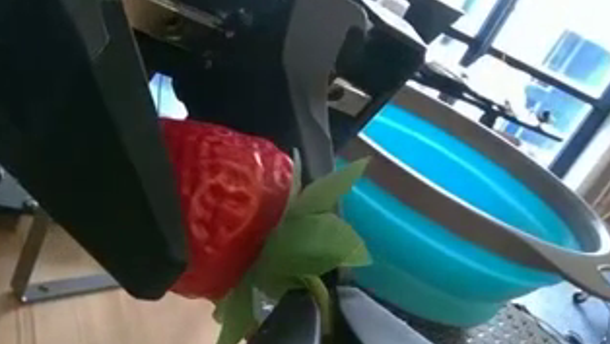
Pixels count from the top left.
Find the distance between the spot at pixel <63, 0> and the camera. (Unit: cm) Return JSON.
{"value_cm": 10.0}

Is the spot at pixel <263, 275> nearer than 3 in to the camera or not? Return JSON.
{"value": false}

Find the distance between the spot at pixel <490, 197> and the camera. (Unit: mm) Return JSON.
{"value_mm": 427}

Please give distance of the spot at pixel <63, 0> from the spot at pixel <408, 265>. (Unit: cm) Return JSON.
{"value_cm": 22.7}

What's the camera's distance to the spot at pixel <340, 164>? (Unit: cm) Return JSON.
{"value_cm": 28.5}

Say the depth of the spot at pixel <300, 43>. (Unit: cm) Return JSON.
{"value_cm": 14.9}

